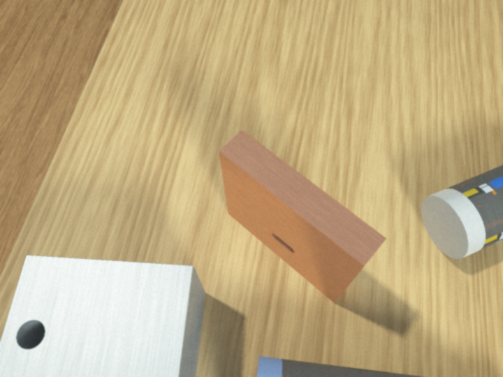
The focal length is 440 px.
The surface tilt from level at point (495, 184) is 21°.
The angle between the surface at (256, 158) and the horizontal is 0°.
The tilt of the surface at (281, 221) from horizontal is 90°.
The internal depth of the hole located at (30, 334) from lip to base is 0.03 metres.
